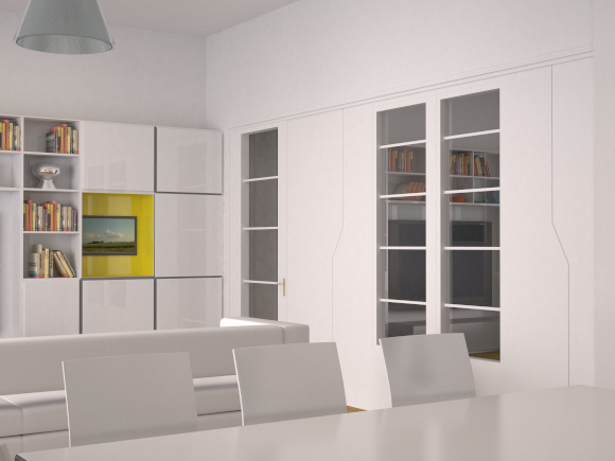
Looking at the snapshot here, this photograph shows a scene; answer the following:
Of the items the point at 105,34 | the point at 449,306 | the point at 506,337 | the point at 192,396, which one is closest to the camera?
the point at 192,396

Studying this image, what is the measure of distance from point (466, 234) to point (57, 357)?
10.1 feet

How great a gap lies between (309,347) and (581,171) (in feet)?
8.73

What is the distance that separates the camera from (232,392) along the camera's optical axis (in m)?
5.27

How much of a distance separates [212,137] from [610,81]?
496cm

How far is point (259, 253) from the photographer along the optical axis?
959 cm

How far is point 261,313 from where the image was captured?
9.60 metres

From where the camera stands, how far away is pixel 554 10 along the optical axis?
5890 mm

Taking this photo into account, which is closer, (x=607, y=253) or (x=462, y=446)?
(x=462, y=446)

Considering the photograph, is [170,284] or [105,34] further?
[170,284]

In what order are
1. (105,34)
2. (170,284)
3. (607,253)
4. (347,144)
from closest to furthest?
(105,34), (607,253), (347,144), (170,284)

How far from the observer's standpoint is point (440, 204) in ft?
22.2

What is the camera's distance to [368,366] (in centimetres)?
748

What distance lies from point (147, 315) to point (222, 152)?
182 cm

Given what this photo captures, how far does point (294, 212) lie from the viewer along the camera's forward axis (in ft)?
27.6

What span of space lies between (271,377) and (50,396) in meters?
1.78

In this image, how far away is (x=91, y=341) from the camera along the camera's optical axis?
15.8ft

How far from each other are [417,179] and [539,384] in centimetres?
187

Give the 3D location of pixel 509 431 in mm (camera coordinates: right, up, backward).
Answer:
(649, -647, -3009)

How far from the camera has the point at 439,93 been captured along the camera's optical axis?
6796 millimetres

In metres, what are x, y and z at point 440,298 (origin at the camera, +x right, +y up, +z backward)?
(0.96, -0.49, -6.77)

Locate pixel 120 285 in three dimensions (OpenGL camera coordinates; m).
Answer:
(-1.77, -0.52, -8.94)

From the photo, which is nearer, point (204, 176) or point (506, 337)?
point (506, 337)
